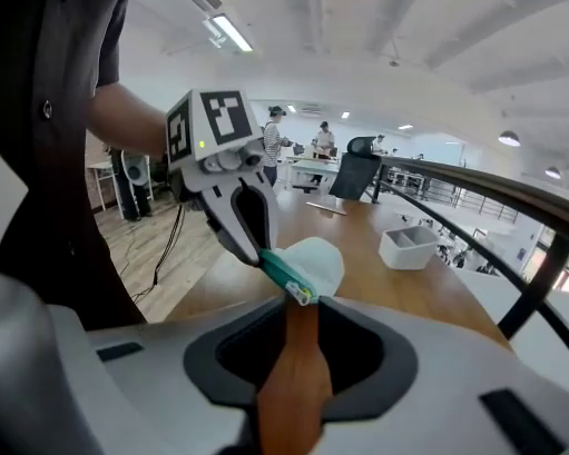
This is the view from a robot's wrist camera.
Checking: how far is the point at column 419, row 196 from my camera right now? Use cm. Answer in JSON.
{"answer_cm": 385.9}
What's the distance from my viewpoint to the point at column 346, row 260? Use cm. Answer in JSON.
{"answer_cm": 37.8}
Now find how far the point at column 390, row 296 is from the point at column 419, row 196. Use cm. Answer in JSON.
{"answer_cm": 521.6}
